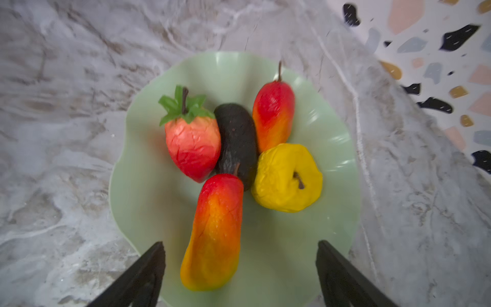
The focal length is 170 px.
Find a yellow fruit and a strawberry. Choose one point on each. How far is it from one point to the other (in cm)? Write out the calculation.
Yellow fruit: at (287, 187), depth ≈ 14.9 cm
Strawberry: at (193, 142), depth ≈ 13.6 cm
Gap in the image plane ≈ 8.5 cm
Depth gap = 14.9 − 13.6 = 1.3 cm
Total distance = √(gap in the image plane² + depth gap²) = √(8.5² + 1.3²) = 8.6 cm
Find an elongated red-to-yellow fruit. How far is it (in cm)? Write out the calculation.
Location: (210, 261)
Opposite edges: (193, 227), (240, 239)
Size in the image = √((240 − 193)² + (239 − 227)²) = 49 px
Physical size ≈ 3.5 cm
Depth = focal length × physical size / size in the image = 170 × 3.5 / 49 = 12.1 cm
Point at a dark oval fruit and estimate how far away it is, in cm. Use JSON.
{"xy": [234, 118], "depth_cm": 17.5}
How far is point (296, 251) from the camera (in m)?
0.165
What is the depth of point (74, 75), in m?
0.191
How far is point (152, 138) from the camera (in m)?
0.150
